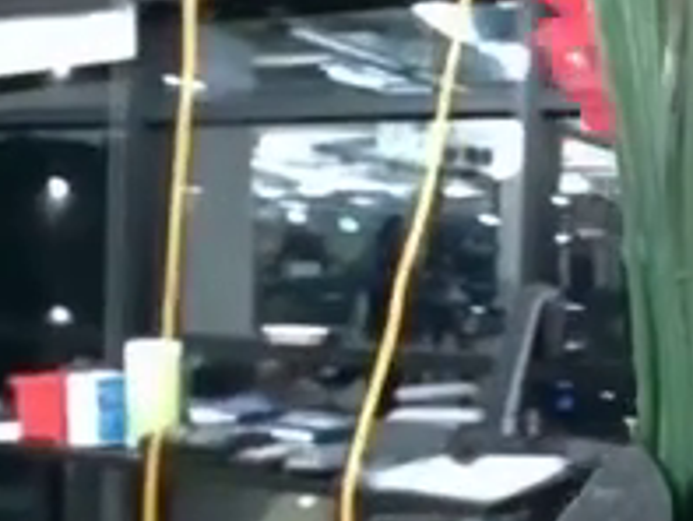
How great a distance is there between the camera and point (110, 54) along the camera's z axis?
4.04 meters

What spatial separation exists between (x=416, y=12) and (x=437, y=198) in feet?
1.96

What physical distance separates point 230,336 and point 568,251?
3.926 feet

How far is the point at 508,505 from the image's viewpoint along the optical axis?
1.86 metres

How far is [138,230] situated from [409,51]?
1.10 metres

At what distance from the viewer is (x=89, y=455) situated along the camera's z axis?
2339mm

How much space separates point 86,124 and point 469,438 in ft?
7.34

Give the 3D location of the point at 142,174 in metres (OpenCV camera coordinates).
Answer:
(-0.653, -0.283, 4.022)

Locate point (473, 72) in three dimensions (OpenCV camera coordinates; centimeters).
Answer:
(41.1, -59.2, 361.6)

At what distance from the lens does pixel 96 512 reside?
12.758 feet

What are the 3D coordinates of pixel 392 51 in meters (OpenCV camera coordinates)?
(0.164, -0.670, 3.741)

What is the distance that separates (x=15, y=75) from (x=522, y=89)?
5.873ft

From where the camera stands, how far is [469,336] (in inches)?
140.78

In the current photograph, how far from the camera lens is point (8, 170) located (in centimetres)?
431.8

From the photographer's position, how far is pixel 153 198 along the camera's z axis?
4010 mm

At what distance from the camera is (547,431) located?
2.97 metres

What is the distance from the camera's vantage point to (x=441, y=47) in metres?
3.66
